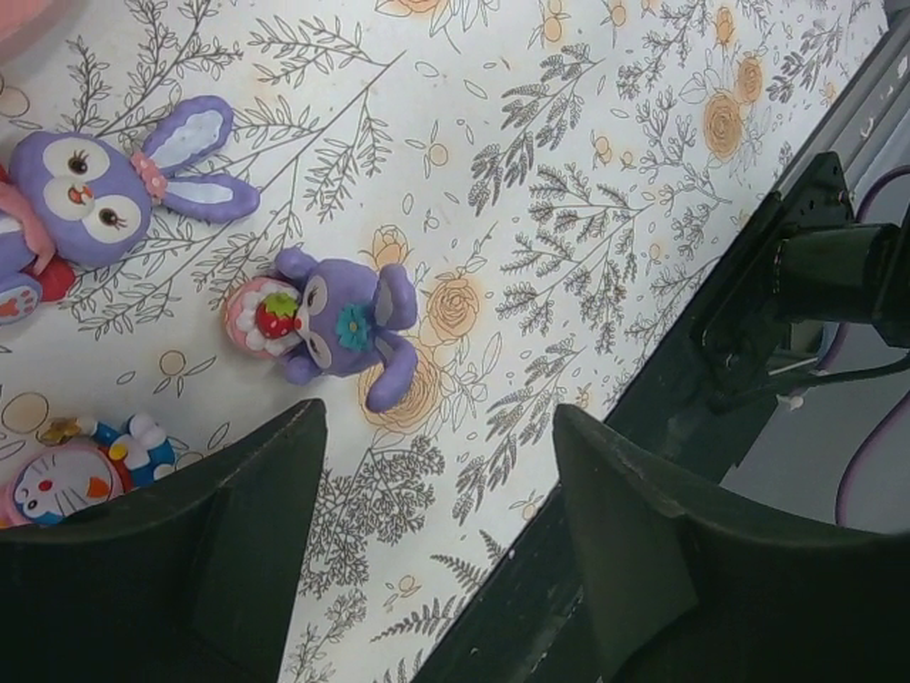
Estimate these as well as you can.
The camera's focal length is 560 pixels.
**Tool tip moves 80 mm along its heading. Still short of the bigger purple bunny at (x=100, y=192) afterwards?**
no

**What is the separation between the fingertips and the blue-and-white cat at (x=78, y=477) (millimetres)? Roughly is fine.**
103

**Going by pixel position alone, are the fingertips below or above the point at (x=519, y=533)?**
above

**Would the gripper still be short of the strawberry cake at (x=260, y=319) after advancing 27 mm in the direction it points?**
yes

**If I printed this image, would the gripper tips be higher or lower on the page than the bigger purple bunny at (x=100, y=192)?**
lower

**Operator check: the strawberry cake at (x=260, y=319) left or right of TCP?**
left

